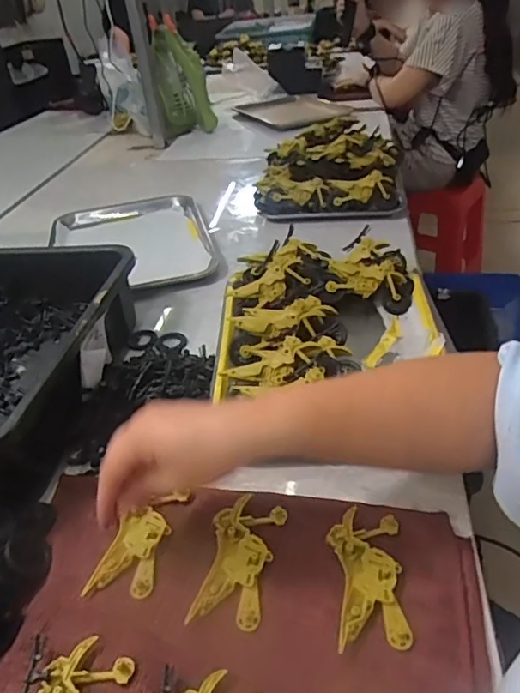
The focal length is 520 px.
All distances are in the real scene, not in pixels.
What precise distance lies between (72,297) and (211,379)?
0.296 m

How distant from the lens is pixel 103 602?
381mm

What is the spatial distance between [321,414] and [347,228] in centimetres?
62.8

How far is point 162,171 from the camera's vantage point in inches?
52.61

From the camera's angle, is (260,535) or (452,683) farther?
(260,535)

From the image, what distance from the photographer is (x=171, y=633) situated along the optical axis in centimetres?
35.8

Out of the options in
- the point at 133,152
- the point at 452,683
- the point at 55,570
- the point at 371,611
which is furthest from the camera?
the point at 133,152

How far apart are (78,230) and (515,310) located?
1.457 meters

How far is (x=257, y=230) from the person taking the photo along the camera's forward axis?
926mm

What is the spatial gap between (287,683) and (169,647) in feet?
0.265

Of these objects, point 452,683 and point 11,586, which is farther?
point 11,586

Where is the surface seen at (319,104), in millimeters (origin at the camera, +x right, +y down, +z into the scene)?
(185, -750, 1619)

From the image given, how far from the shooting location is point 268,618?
1.190ft

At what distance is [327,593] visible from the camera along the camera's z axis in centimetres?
37.3

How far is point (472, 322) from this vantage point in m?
1.300

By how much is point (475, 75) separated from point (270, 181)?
98.4cm

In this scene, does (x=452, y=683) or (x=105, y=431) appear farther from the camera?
(x=105, y=431)

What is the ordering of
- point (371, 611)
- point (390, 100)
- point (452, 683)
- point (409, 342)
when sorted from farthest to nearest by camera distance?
1. point (390, 100)
2. point (409, 342)
3. point (371, 611)
4. point (452, 683)

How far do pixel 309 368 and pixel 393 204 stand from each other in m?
0.496

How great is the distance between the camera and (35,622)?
0.377 metres

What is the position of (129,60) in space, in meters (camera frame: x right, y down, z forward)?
(-0.356, -0.779, 1.424)

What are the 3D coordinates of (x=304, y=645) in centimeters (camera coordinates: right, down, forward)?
(2.9, 19.9, 34.8)

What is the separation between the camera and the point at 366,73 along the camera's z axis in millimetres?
1690
